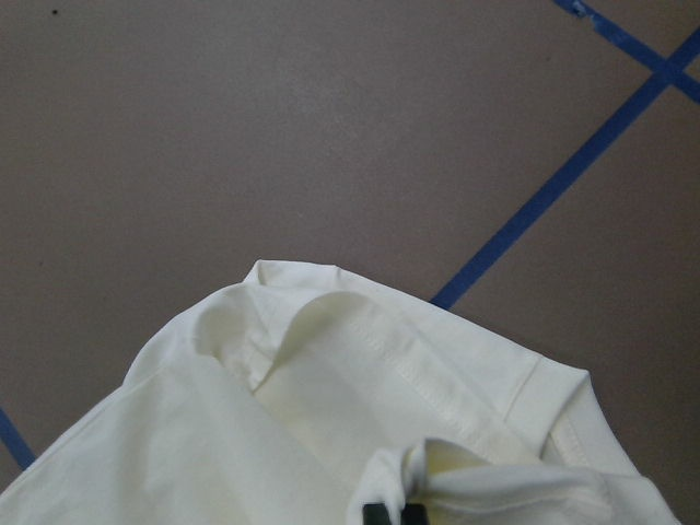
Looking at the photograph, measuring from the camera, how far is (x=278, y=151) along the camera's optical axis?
29.6 cm

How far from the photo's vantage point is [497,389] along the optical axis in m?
0.239

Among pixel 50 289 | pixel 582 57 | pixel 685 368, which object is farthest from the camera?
pixel 50 289

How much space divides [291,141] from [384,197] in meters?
0.066

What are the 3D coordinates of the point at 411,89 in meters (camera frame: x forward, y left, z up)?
(0.291, -0.035, 0.099)

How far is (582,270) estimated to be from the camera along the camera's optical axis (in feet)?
0.835

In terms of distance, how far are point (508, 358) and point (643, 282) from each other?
78mm

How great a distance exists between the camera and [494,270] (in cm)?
26.2

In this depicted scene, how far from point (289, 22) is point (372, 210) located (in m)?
0.135

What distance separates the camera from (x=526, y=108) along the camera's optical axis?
0.910 ft

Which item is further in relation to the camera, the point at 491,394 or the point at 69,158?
the point at 69,158

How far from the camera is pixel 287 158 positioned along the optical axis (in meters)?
0.294

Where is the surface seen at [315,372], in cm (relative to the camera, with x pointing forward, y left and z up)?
(25.4, 1.8, -5.6)

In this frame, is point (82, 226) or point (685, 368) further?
point (82, 226)

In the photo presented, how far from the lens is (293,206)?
28.7 cm

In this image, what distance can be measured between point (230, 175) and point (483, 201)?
0.479 feet

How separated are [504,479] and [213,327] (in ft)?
0.521

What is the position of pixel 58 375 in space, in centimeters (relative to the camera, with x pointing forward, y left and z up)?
(28.8, 16.7, -6.6)

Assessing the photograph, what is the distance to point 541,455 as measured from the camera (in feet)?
0.757

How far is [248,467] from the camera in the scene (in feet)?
0.813

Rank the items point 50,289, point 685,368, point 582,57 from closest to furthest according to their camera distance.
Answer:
point 685,368, point 582,57, point 50,289

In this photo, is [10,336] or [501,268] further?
[10,336]

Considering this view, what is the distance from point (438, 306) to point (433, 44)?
15.4cm
